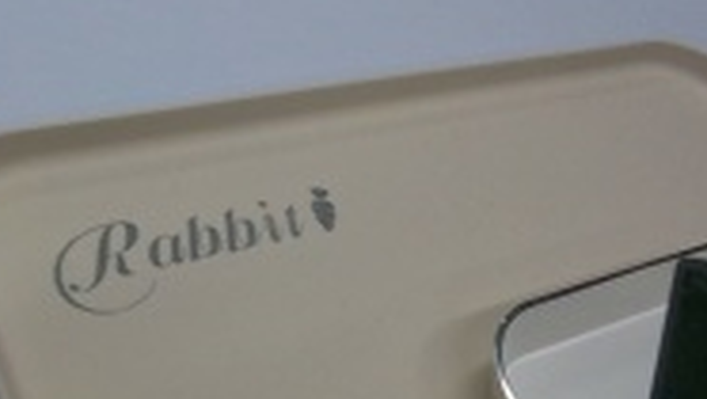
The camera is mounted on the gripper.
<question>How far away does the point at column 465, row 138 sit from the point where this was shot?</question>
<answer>33.8 centimeters</answer>
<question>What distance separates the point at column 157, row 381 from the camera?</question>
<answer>21.0 centimeters</answer>
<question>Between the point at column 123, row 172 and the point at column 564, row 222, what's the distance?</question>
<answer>16.3 centimeters</answer>
